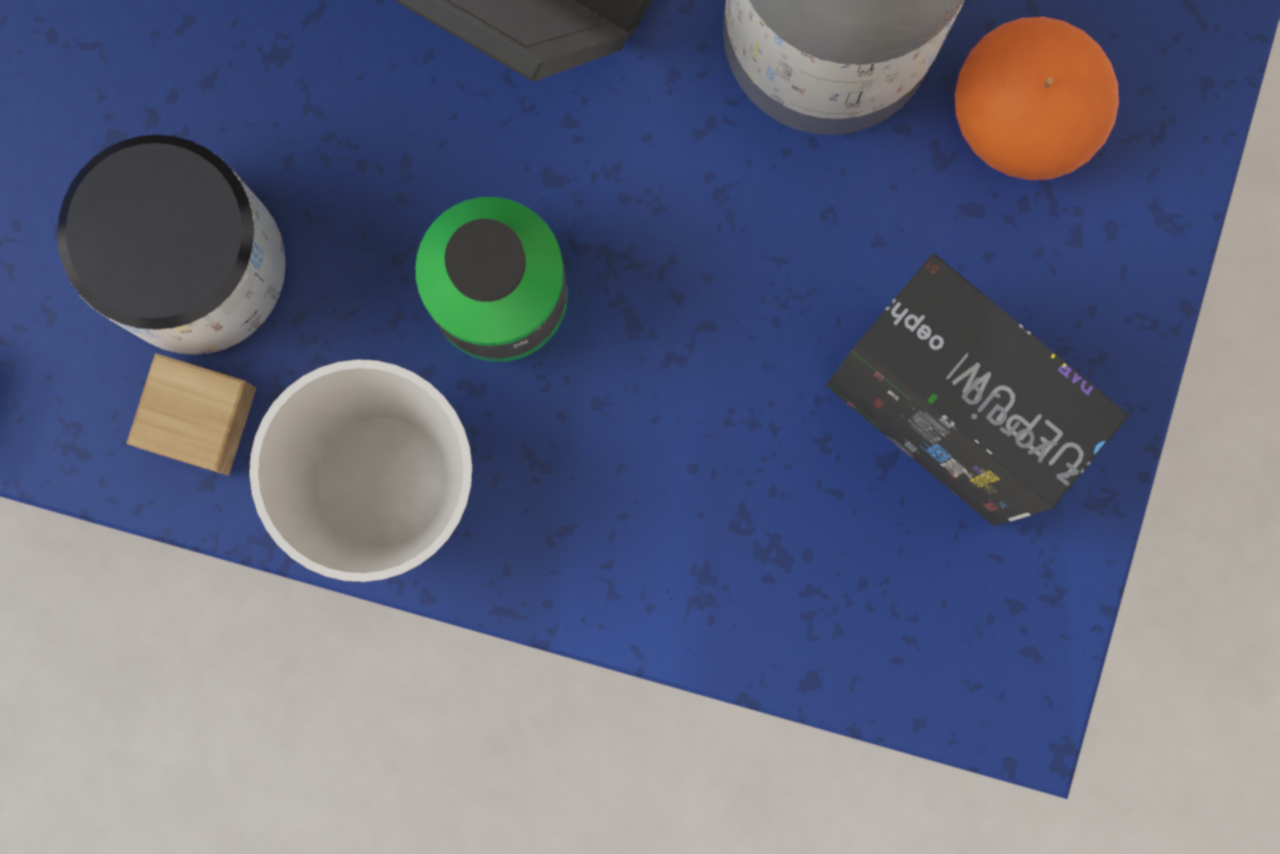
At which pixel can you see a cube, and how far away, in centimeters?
(191, 414), 121.2 centimeters

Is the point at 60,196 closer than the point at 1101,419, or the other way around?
the point at 1101,419

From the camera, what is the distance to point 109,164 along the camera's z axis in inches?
45.09

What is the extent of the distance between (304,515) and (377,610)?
2.646ft

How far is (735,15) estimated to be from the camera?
3.822 feet

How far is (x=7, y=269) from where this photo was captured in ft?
4.112

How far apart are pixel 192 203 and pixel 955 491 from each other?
32.9 cm

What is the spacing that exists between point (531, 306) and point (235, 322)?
12.3cm

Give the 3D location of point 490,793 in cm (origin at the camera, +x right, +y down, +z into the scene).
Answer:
(-9.8, 24.0, 200.0)

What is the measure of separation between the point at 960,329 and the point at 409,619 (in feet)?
3.236

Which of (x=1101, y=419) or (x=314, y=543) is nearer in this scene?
(x=1101, y=419)

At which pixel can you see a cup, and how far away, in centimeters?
(360, 470), 124.4 centimeters

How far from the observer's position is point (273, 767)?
2.001m

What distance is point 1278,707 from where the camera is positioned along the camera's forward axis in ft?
6.573

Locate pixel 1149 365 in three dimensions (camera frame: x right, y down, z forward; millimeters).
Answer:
(209, -25, 1251)

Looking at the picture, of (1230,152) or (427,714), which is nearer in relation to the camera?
(1230,152)

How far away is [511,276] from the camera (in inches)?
44.69

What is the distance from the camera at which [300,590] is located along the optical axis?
6.590 ft

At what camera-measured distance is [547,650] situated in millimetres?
1244
